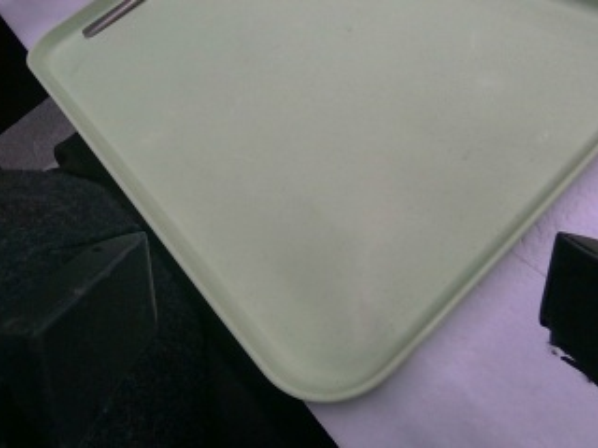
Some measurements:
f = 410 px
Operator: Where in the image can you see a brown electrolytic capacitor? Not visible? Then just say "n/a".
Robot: n/a
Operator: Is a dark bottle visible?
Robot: no
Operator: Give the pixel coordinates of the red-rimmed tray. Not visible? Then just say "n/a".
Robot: n/a
